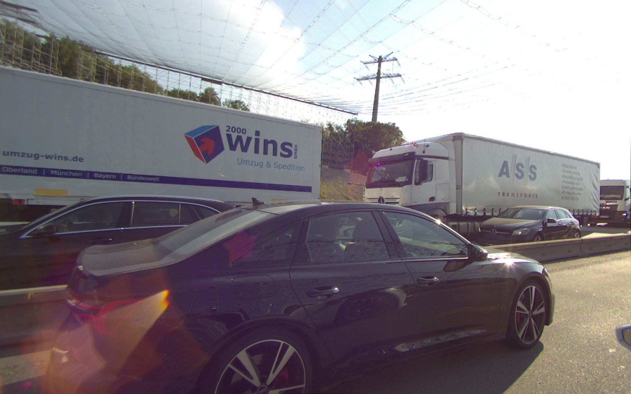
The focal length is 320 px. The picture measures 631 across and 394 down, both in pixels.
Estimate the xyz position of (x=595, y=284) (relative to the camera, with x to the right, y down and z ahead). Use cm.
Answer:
(515, 152, 601)

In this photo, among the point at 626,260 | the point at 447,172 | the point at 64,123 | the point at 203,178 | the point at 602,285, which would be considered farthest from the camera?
the point at 447,172

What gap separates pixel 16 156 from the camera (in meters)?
6.06

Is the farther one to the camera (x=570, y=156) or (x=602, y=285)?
(x=570, y=156)

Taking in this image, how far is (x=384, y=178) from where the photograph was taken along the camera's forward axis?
11.7m

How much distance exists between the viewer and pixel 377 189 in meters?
11.9

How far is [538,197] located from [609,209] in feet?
40.0

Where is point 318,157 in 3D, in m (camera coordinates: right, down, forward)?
(0.02, -1.20, 9.56)

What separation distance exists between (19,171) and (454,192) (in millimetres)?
12519

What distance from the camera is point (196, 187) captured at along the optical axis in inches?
306

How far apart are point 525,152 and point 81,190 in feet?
55.4

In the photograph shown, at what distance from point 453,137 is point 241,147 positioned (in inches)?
326

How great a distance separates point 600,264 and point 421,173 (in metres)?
5.13

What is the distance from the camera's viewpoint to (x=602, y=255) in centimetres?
932

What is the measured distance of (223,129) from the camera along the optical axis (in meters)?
8.07

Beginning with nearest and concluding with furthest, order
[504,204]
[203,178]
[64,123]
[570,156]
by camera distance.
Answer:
[64,123], [203,178], [504,204], [570,156]

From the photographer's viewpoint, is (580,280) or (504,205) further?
(504,205)

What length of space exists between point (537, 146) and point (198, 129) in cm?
1563

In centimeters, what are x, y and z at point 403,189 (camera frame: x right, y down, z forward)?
(289, -31, 1091)

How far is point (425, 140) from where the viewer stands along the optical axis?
1207 cm

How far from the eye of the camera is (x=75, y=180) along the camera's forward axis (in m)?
6.57

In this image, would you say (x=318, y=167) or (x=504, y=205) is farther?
(x=504, y=205)

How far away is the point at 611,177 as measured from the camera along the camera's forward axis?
2282 cm
